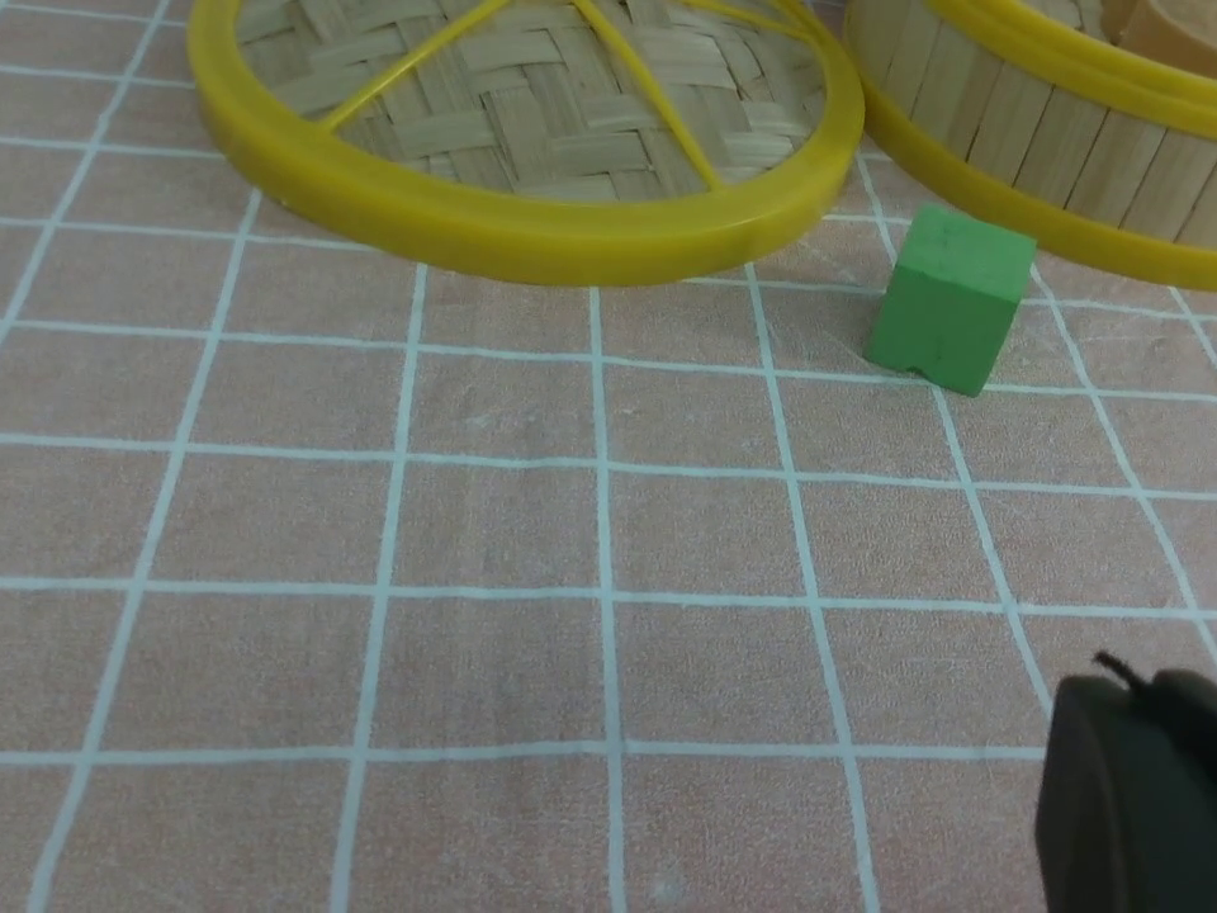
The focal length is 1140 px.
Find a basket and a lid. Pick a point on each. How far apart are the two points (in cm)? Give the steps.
Basket: pixel (1152, 154), depth ~ 34.7 cm
Lid: pixel (517, 154), depth ~ 36.1 cm
Gap in the image plane ~ 19.4 cm
Depth gap = 36.1 - 34.7 = 1.4 cm
Distance = sqrt(gap in the image plane**2 + depth gap**2) = sqrt(19.4**2 + 1.4**2) = 19.5 cm
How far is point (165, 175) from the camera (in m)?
0.335
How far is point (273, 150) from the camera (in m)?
0.333
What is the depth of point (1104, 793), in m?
0.098
